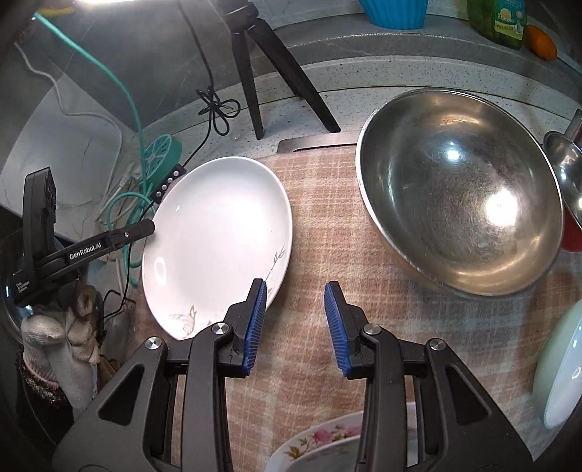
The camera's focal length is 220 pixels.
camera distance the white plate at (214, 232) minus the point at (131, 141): -18.5 centimeters
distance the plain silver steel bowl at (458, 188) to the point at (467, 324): 9.8 centimeters
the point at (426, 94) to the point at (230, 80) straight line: 30.0 centimeters
